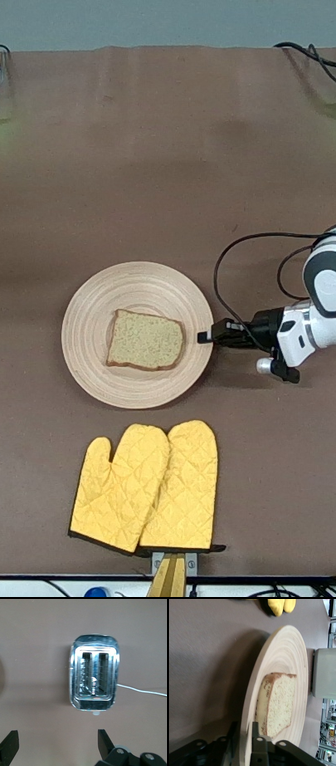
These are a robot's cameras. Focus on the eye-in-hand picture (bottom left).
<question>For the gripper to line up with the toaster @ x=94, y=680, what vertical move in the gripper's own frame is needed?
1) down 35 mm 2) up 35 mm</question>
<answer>2</answer>
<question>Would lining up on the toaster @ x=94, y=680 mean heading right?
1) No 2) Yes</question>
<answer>2</answer>
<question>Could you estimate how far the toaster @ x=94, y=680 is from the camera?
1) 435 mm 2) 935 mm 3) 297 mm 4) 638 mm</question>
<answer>1</answer>
